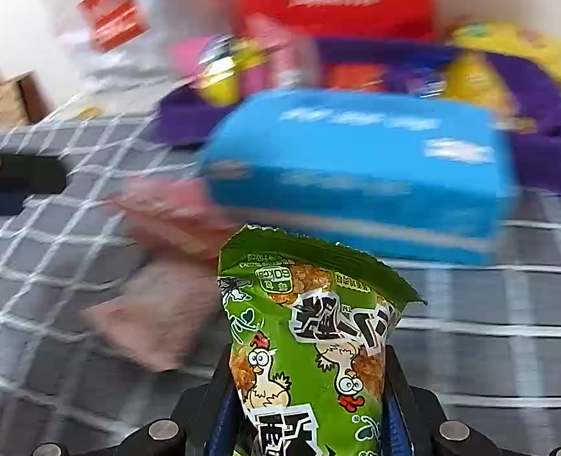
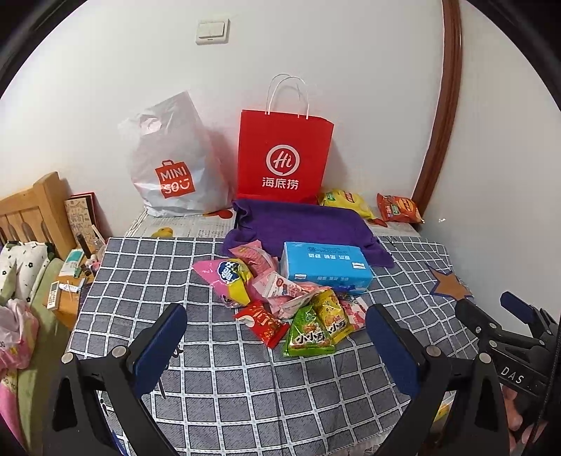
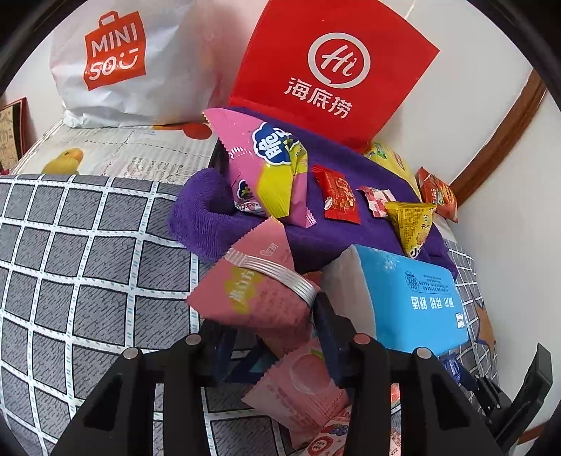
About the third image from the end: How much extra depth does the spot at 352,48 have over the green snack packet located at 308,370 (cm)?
31.8 centimetres

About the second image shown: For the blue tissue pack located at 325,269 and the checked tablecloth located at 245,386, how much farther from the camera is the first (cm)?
12.1 centimetres

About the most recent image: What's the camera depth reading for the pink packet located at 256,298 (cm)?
8.7 centimetres

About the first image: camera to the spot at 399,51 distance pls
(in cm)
39.0 centimetres

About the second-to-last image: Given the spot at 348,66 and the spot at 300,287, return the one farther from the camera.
the spot at 348,66

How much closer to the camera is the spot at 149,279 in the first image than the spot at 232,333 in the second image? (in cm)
8.6 centimetres

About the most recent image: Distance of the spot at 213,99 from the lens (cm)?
24.5 centimetres

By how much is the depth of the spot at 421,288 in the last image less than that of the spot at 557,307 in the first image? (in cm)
3.1 centimetres

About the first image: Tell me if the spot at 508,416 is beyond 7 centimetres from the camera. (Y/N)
Y

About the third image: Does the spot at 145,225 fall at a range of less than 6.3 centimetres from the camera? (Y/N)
N

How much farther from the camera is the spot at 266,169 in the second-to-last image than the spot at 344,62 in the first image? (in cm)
11.9 centimetres

